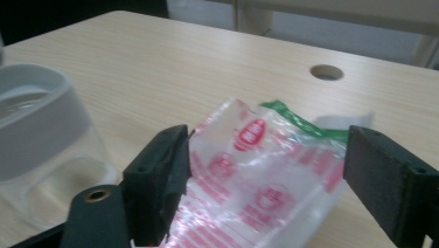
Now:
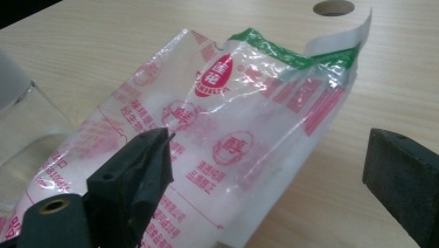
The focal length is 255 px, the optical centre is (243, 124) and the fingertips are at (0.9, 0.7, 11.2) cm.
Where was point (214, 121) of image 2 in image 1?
[253, 172]
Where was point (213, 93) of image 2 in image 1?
[249, 148]
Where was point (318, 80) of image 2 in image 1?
[334, 147]
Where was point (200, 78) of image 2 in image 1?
[237, 135]
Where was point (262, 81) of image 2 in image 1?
[288, 144]
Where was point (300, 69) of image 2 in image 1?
[318, 139]
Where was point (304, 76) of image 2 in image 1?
[321, 145]
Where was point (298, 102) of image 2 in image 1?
[318, 165]
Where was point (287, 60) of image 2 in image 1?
[307, 130]
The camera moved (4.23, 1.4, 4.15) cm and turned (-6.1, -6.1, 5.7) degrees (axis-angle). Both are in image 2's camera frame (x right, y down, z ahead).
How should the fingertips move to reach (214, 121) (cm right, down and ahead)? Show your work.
Match in image 1: (253, 172)
Lens distortion: small
Corrected for the turn = (253, 172) rotated by (6.1, 6.1, -5.7) degrees = (283, 142)
Shift in x = 283 - 214 = 69 px
Pixels from centre = 283 - 243 = 40 px
Depth = (focal length * move right - pixels from centre * move ahead) / shift = (255 * 4.23 - 40 * 4.15) / 69 = (1078.65 - 166) / 69 = 912.65 / 69 = 13.2 cm
Right of the camera = (x - centre x) * depth / focal length = (214 - 243) * 13.2 / 255 = -1.5 cm
Down from the camera = (y - centre y) * depth / focal length = (121 - 124) * 13.2 / 255 = -0.2 cm
From the fingertips = (right, down, depth) - fingertips = (-1.5, -0.2, 13.2) - (0.9, 0.7, 11.2) = (-2.4, -0.9, 2.0) cm
Would closing now pinch that exact spot? no
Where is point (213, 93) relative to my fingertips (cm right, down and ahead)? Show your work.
Match in image 1: (249, 148)
Lens distortion: small
Corrected for the turn = (249, 148) rotated by (6.1, 6.1, -5.7) degrees = (277, 119)
Shift in x = 277 - 213 = 64 px
Pixels from centre = 277 - 243 = 34 px
Depth = (focal length * move right - pixels from centre * move ahead) / shift = (255 * 4.23 - 34 * 4.15) / 64 = (1078.65 - 141.1) / 64 = 937.55 / 64 = 14.6 cm
Right of the camera = (x - centre x) * depth / focal length = (213 - 243) * 14.6 / 255 = -1.7 cm
Down from the camera = (y - centre y) * depth / focal length = (93 - 124) * 14.6 / 255 = -1.8 cm
From the fingertips = (right, down, depth) - fingertips = (-1.7, -1.8, 14.6) - (0.9, 0.7, 11.2) = (-2.6, -2.5, 3.4) cm
Would closing now pinch that exact spot? no
